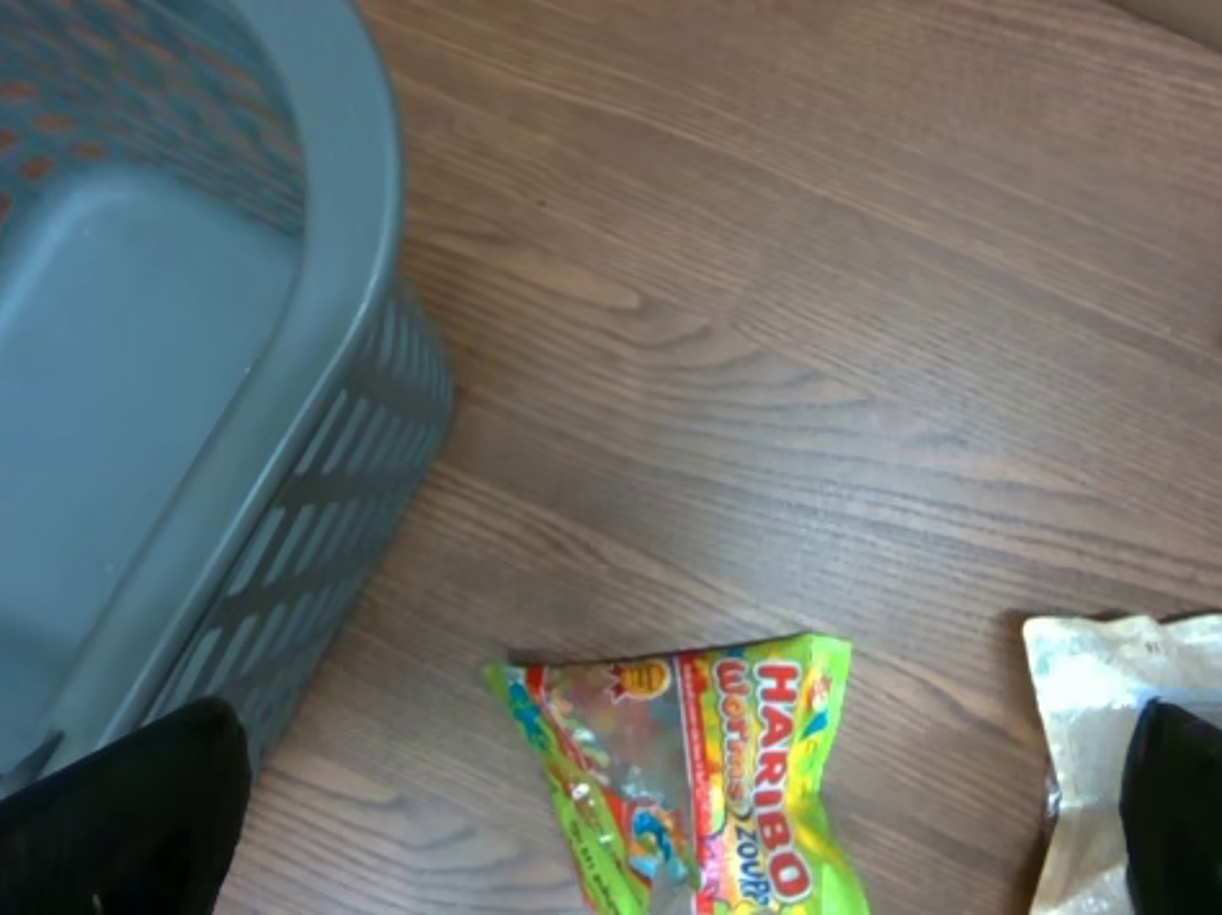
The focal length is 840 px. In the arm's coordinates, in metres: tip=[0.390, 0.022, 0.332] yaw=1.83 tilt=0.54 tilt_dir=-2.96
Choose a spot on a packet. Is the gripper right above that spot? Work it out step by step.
Packet: at (681, 738)
Spot straight below the gripper: (645, 571)
Gap right in the image: about 0.019 m
Gap up in the image: about -0.074 m
Image right, in the arm's axes = (cos(yaw), sin(yaw)) = (cos(1.83), sin(1.83)) = (-0.256, 0.967)
Image up, in the arm's axes = (-sin(yaw), cos(yaw)) = (-0.967, -0.256)
Move = gap right * image right + gap up * image up = 0.019 * (-0.256, 0.967) + (-0.074) * (-0.967, -0.256) = (0.067, 0.037) m
Target = tip + move = (0.390, 0.022) + (0.067, 0.037) = (0.457, 0.059) m
Length of the move = sqrt(0.067^2 + 0.037^2) = 0.077 m
Lined up (within 0.02 m)? 0.077 >= 0.02, so no
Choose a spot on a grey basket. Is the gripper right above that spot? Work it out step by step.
Grey basket: at (148, 377)
Spot straight below the gripper: (645, 571)
Gap right in the image: about -0.260 m
Gap up in the image: about 0.096 m
Image right, in the arm's axes = (cos(yaw), sin(yaw)) = (cos(1.83), sin(1.83)) = (-0.256, 0.967)
Image up, in the arm's axes = (-sin(yaw), cos(yaw)) = (-0.967, -0.256)
Move = gap right * image right + gap up * image up = -0.260 * (-0.256, 0.967) + 0.096 * (-0.967, -0.256) = (-0.026, -0.276) m
Target = tip + move = (0.390, 0.022) + (-0.026, -0.276) = (0.364, -0.254) m
Length of the move = sqrt((-0.026)^2 + (-0.276)^2) = 0.277 m
Lined up (within 0.02 m)? 0.277 >= 0.02, so no
